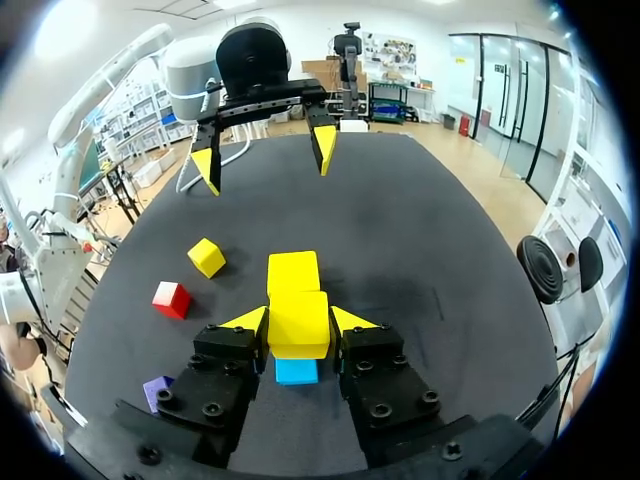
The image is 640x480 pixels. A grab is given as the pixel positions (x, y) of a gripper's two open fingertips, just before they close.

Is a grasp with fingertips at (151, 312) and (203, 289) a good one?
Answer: Yes

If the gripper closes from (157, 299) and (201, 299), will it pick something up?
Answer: Yes

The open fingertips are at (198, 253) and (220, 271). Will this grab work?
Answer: Yes

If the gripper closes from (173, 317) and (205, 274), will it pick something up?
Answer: No

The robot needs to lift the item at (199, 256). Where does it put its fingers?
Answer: [[189, 279], [220, 242]]

